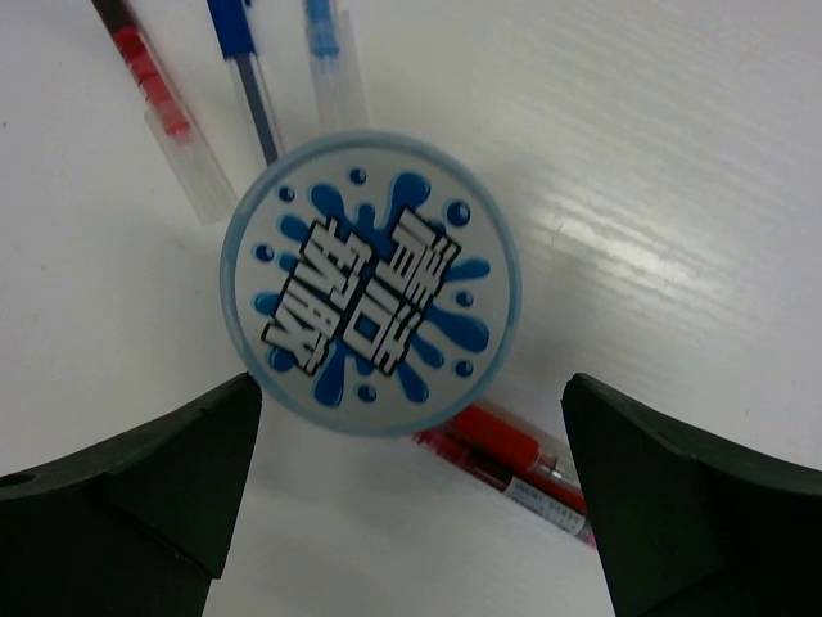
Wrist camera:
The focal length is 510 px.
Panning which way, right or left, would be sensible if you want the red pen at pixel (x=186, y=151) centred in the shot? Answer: left
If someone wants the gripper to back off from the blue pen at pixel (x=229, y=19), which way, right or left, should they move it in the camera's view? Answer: right
